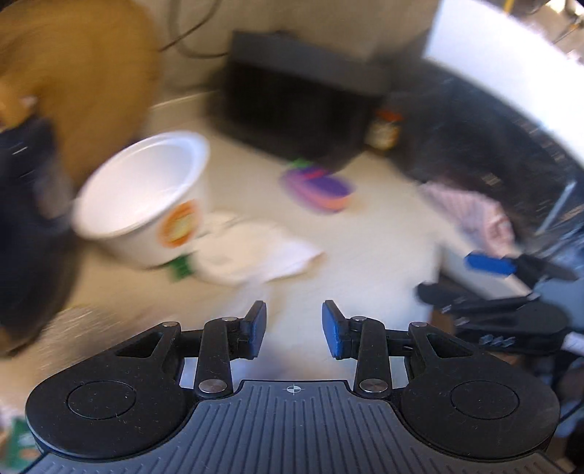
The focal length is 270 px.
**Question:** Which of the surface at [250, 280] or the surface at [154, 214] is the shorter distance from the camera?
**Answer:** the surface at [154, 214]

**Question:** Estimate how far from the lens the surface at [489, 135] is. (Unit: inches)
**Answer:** 15.9 inches

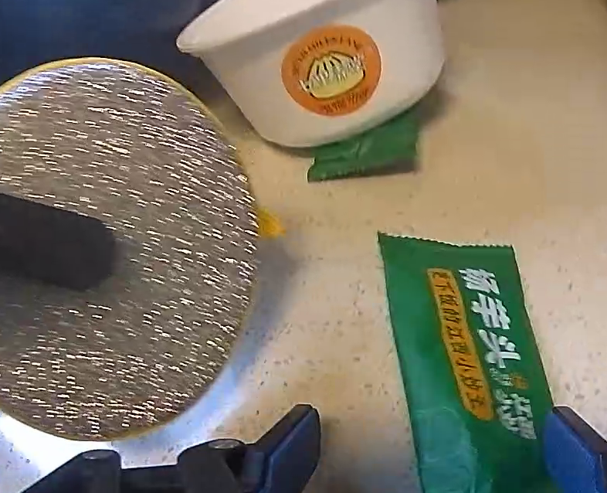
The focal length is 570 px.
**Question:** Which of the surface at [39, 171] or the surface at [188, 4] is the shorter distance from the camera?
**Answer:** the surface at [39, 171]

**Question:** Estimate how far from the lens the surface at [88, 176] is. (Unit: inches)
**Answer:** 6.0 inches

